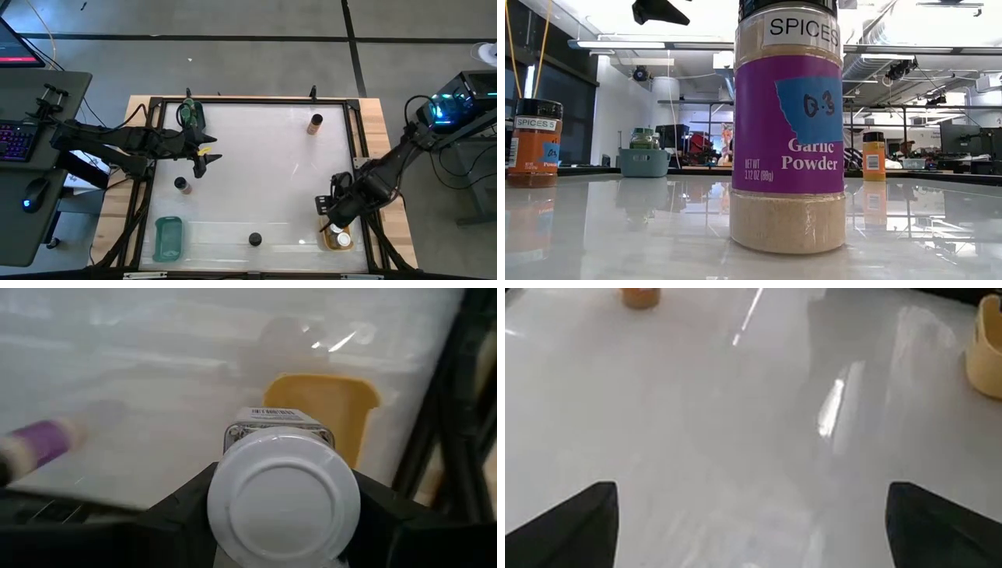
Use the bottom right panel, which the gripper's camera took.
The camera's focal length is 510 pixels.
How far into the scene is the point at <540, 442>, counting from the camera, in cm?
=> Roughly 43.4 centimeters.
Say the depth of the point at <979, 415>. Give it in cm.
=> The camera is 53.2 centimeters from the point at <979, 415>.
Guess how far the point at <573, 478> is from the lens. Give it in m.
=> Somewhere near 0.416 meters.
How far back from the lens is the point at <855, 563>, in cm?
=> 40.7 centimeters or so.
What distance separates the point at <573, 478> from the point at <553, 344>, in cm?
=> Best guess: 16.9 centimeters.
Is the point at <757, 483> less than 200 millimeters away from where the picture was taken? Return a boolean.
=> False
